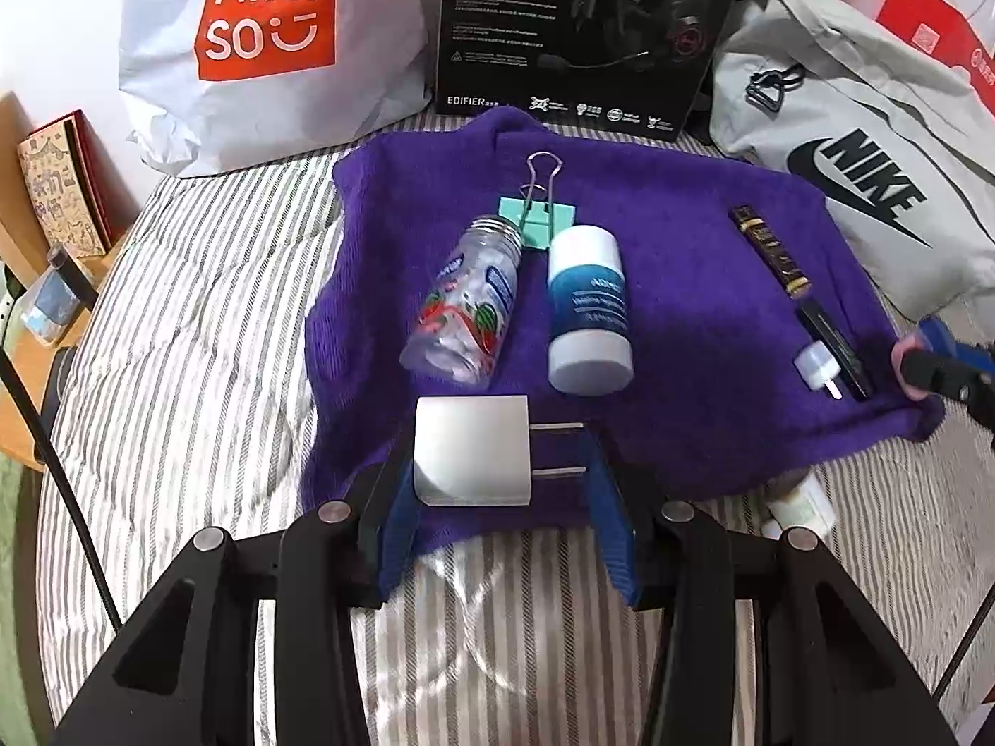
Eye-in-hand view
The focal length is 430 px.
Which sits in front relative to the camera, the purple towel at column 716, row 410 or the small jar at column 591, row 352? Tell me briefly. the small jar
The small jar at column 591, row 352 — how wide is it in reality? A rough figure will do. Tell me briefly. 3 cm wide.
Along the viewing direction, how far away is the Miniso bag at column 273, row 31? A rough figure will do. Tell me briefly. Looks like 17 cm.
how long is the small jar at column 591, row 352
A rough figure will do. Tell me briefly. Estimated 8 cm.
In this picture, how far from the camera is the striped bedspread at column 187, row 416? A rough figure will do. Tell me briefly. Maybe 17 cm.
